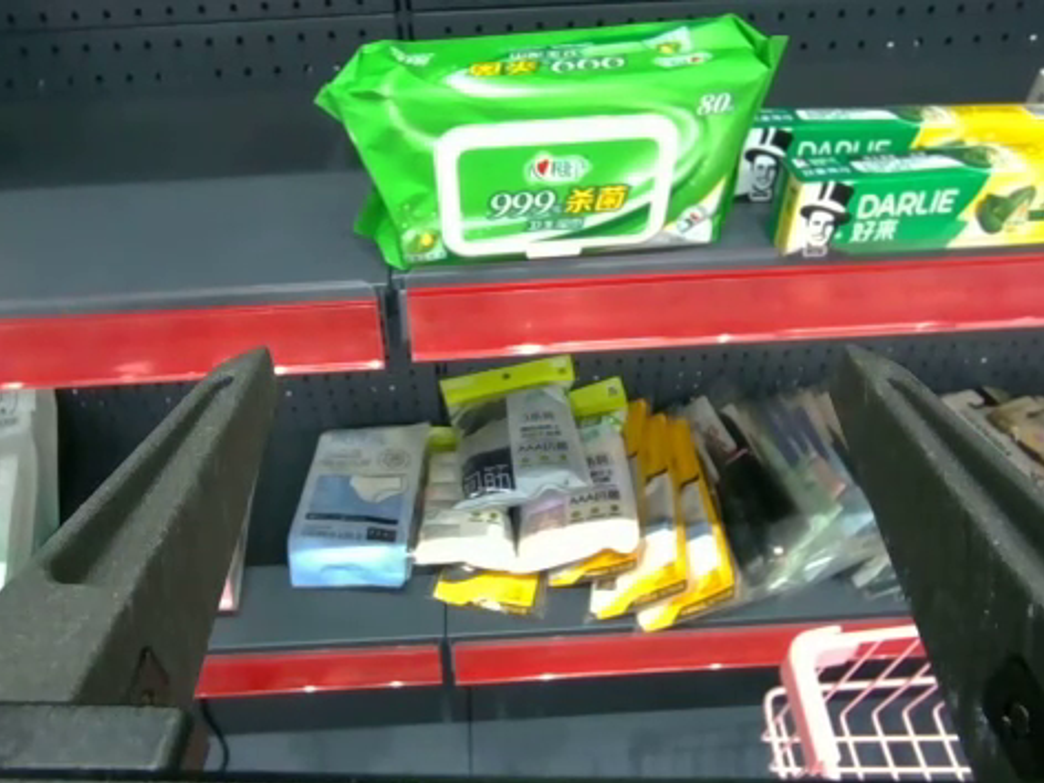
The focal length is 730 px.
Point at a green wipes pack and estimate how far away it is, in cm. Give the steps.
Pixel: (540, 133)
Edge pixels: (361, 158), (747, 128)
Size in the image = √((747 - 361)² + (158 - 128)²) = 387 px
Physical size ≈ 19.1 cm
Distance = focal length · physical size / size in the image = 730 · 19.1 / 387 = 36.0 cm
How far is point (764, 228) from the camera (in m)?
0.427
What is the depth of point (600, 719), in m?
0.996
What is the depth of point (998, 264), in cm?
40.8
